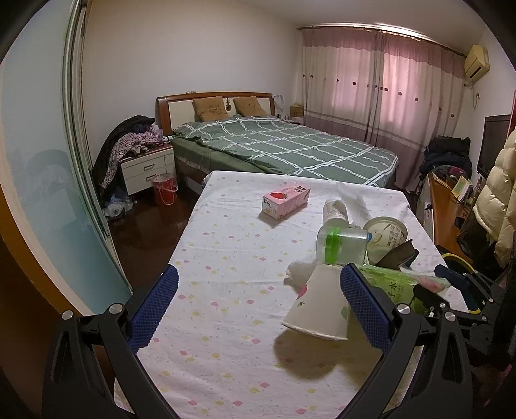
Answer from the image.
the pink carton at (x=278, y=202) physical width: 0.056 m
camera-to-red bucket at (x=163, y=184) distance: 1.732 m
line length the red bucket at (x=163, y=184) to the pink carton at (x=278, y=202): 1.632 m
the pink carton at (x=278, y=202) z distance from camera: 0.408 m
